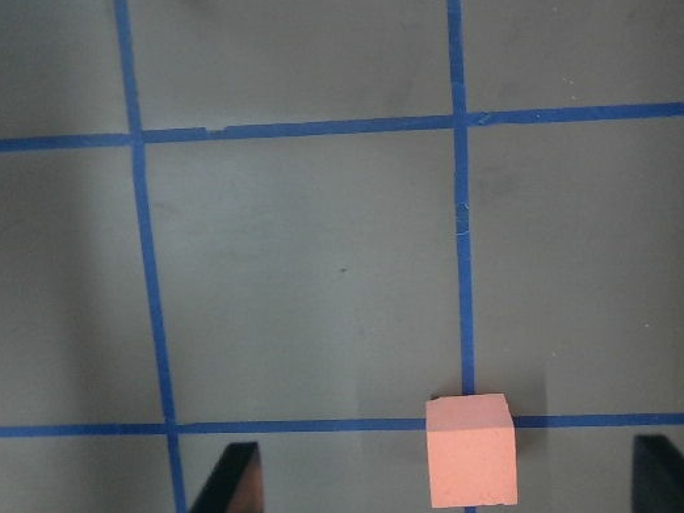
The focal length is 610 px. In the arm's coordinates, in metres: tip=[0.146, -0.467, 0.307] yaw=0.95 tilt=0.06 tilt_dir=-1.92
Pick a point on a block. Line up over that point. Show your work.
Block: pixel (471, 465)
Spot straight below the gripper: (438, 263)
Gap right in the picture ≈ 0.021 m
Gap up in the picture ≈ -0.138 m
Picture right, in the arm's axes = (cos(yaw), sin(yaw)) = (cos(0.95), sin(0.95)) = (0.582, 0.813)
Picture up, in the arm's axes = (-sin(yaw), cos(yaw)) = (-0.813, 0.582)
Move = gap right × picture right + gap up × picture up = 0.021 × (0.582, 0.813) + (-0.138) × (-0.813, 0.582) = (0.124, -0.063) m
Target = tip + move = (0.146, -0.467) + (0.124, -0.063) = (0.270, -0.530) m
Distance to move = √(0.124² + (-0.063)²) = 0.139 m
Lined up already (within 0.02 m)? 0.139 ≥ 0.02, so no
